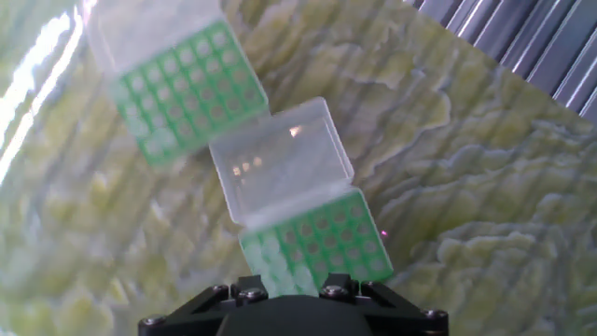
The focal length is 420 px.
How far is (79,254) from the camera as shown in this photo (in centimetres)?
52.7

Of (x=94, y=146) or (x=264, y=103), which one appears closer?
(x=264, y=103)

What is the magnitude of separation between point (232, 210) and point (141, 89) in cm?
18.5

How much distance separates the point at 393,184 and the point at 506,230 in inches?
5.97

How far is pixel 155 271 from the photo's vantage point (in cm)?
52.9

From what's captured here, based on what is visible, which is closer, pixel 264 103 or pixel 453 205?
pixel 264 103

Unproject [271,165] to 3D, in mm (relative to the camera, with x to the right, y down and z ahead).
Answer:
(-36, 2, 517)

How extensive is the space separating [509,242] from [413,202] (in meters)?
0.130

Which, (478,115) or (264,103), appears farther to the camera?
(478,115)

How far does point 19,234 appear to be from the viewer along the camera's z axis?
52.6cm

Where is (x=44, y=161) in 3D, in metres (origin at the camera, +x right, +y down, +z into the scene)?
(-0.315, -0.003, 0.520)

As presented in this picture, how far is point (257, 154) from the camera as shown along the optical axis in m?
0.515

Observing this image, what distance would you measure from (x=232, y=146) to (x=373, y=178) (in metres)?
0.177

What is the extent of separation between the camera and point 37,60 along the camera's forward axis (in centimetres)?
51.2

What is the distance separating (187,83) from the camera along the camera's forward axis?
1.253 feet

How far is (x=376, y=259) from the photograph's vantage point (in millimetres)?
394

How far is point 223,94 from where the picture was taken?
0.383 metres

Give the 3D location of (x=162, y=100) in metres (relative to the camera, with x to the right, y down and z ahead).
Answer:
(-0.125, -0.058, 0.382)

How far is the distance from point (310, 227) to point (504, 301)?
0.304 meters

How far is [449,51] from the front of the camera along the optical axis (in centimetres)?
51.4

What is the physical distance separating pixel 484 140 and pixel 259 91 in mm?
299
